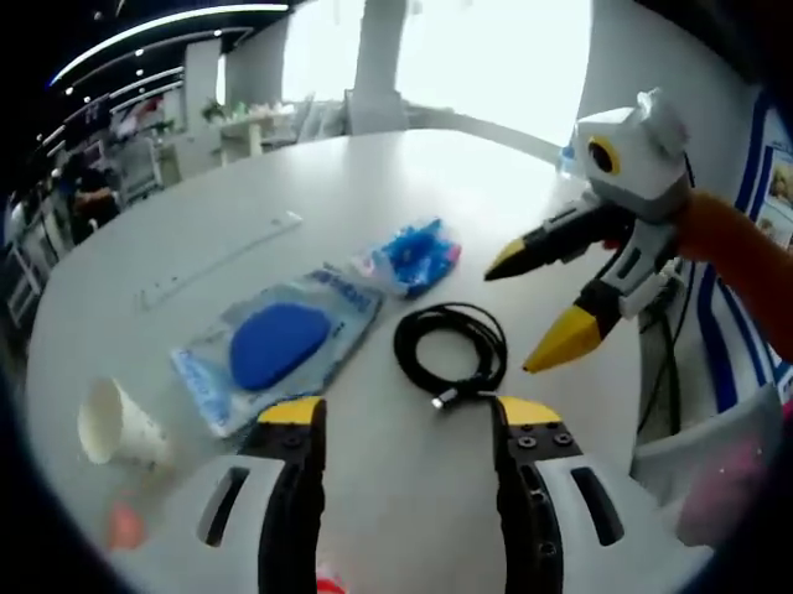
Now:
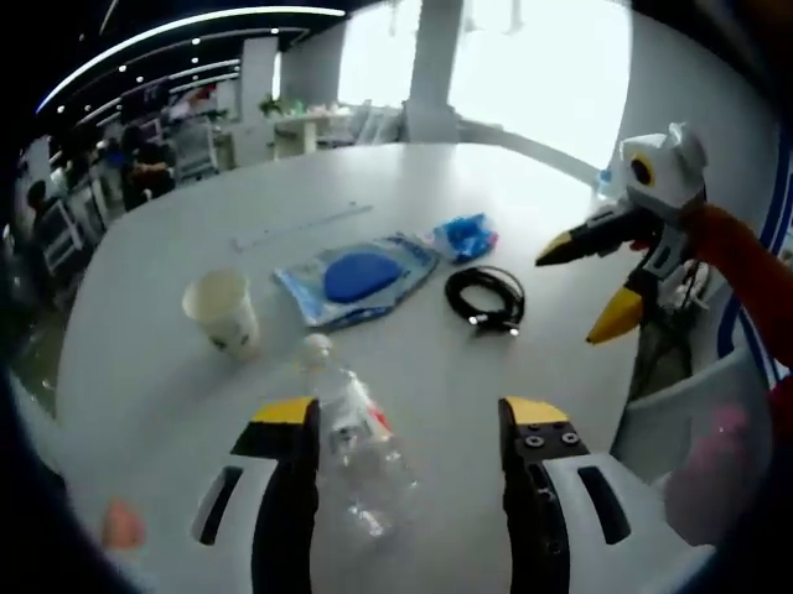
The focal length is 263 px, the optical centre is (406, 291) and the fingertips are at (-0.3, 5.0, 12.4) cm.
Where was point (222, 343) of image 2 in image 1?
[133, 461]
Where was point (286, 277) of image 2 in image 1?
[183, 360]
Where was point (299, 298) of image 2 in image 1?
[199, 396]
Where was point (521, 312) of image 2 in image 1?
[503, 366]
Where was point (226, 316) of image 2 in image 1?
[119, 449]
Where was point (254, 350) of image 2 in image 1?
[169, 470]
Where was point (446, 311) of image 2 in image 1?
[398, 379]
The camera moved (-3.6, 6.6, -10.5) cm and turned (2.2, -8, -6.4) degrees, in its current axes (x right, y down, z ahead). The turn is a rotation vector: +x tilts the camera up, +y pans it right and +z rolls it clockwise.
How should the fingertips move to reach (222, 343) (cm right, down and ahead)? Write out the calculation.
In image 1: (133, 461)
Lens distortion: too large to triangulate
Depth ≈ 19.6 cm
Right of the camera ≈ -17.0 cm
Down from the camera ≈ 4.8 cm
Offset = (right, down, depth) − fingertips = (-17.0, 4.8, 19.6) − (-0.3, 5.0, 12.4) = (-16.7, -0.2, 7.2) cm
Between the fingers? no
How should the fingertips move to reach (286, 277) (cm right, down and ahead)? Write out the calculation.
In image 1: (183, 360)
Lens distortion: too large to triangulate
Depth ≈ 30.0 cm
Right of the camera ≈ -14.7 cm
Down from the camera ≈ -1.7 cm
Offset = (right, down, depth) − fingertips = (-14.7, -1.7, 30.0) − (-0.3, 5.0, 12.4) = (-14.4, -6.7, 17.6) cm
Between the fingers? no
